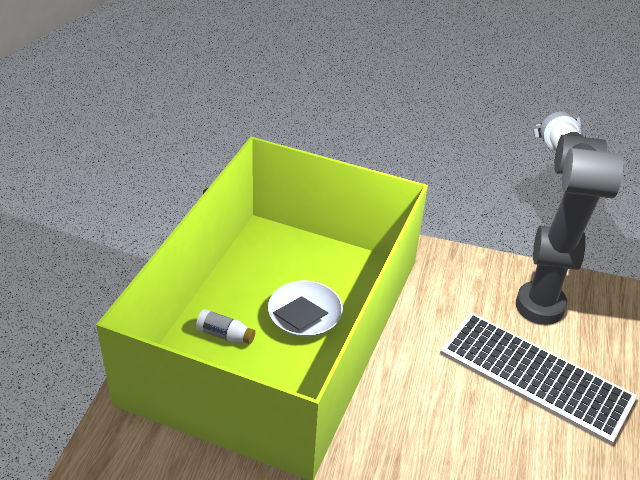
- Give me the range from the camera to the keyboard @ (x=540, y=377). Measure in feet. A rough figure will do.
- About 5ft.
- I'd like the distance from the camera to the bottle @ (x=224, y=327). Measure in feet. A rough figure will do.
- About 5ft.
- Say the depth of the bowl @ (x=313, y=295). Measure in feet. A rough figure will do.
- About 6ft.
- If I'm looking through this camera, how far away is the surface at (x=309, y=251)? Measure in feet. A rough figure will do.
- About 6ft.
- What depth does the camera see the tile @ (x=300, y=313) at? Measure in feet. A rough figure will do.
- About 6ft.
